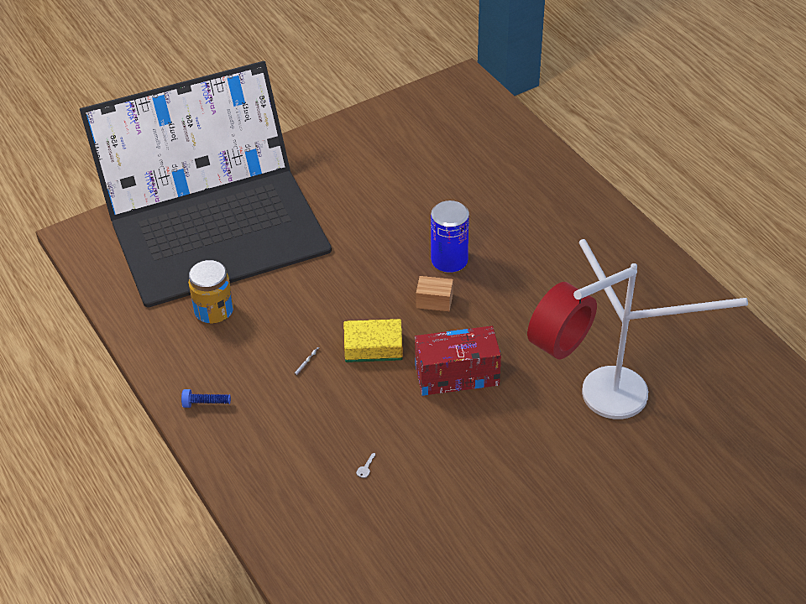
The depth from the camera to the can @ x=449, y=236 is 238 centimetres.
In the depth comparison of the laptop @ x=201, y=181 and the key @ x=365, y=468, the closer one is the key.
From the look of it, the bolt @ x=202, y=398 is 223 centimetres from the camera.
